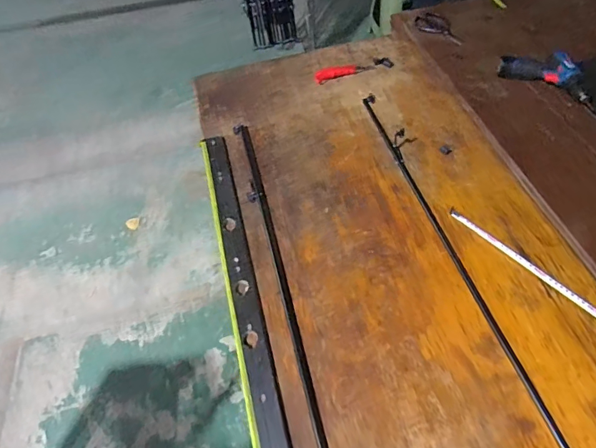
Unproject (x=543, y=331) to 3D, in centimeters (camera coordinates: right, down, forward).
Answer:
(41.5, 18.0, 71.1)

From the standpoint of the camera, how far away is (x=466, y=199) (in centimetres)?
87.0

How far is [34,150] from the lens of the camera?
2.247 metres

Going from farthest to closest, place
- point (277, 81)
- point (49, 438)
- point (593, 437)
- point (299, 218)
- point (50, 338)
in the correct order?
point (50, 338), point (49, 438), point (277, 81), point (299, 218), point (593, 437)

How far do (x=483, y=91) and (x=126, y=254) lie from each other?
4.867 feet

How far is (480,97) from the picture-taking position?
3.558 ft

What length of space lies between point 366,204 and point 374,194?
0.032 meters

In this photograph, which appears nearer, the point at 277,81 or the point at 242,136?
the point at 242,136

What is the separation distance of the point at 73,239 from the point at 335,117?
1.347 meters

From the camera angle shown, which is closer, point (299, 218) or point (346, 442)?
point (346, 442)

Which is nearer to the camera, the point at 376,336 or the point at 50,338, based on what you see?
the point at 376,336

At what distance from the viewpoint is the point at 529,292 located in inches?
29.56

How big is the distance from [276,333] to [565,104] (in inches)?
34.24

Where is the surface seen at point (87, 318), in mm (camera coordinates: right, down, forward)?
(-788, 350, 1672)

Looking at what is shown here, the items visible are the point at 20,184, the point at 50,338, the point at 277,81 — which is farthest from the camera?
the point at 20,184

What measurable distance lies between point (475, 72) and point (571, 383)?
822mm

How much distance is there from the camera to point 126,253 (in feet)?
6.012

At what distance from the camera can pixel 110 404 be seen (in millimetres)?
1494

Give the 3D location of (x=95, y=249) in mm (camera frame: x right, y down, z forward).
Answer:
(-842, 103, 1845)

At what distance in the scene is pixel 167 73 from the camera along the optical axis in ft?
8.089

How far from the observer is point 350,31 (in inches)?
105.33

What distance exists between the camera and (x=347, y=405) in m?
0.679

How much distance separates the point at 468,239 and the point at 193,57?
7.155ft
